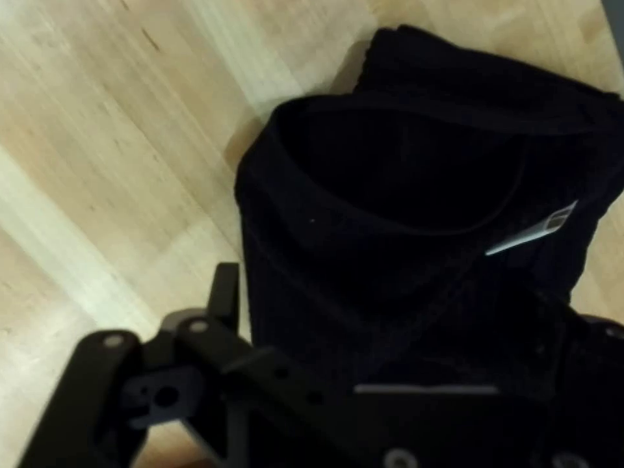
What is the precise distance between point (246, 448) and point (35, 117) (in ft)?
0.624

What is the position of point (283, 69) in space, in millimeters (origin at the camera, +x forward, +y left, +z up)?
(241, 15, 83)

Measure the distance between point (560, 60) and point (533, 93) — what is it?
8.4cm

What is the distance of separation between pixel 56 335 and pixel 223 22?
181mm

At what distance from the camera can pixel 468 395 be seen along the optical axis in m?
0.098

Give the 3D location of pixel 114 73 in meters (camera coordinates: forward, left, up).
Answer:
(0.219, 0.092, 0.075)

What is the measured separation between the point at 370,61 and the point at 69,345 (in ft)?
0.699

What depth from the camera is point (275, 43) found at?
23.6 cm

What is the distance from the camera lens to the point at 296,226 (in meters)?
0.217

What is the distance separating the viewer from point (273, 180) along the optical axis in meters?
0.209

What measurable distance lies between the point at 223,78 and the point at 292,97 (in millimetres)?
36

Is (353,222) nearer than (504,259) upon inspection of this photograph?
Yes

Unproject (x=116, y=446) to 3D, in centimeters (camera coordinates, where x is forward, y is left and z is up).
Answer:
(8.0, 3.4, -3.7)

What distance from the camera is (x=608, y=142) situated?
0.230 m

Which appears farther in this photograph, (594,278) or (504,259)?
(594,278)

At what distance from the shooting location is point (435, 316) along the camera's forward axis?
0.771ft

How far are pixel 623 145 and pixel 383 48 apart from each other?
12.5 centimetres

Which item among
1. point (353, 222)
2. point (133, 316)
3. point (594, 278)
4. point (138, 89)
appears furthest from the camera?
point (594, 278)

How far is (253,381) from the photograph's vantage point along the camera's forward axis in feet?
0.288

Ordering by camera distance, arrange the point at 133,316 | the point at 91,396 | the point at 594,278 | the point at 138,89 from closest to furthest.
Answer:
the point at 91,396, the point at 138,89, the point at 133,316, the point at 594,278

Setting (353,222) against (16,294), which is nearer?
(353,222)

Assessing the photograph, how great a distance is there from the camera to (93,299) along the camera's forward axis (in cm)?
24.6

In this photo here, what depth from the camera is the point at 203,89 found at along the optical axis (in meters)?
0.232
